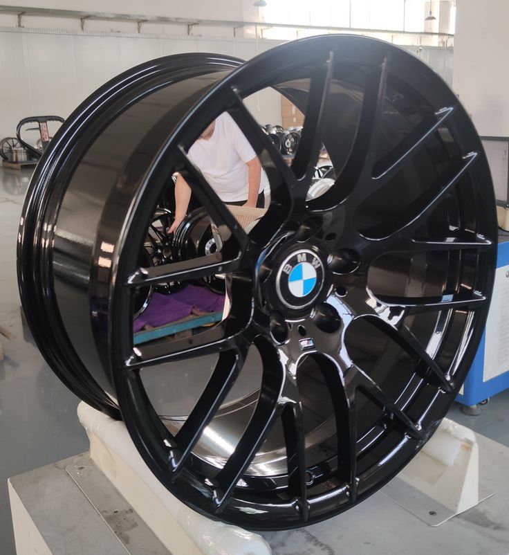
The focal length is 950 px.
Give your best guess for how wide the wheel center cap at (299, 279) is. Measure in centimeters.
6.5

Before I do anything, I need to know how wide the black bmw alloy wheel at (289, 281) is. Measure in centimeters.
53.0

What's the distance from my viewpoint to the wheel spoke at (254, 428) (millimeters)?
1059

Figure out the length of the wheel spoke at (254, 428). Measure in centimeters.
17.8

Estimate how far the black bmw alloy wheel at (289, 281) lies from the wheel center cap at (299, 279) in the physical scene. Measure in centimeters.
1.4

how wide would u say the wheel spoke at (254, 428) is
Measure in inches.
1.0

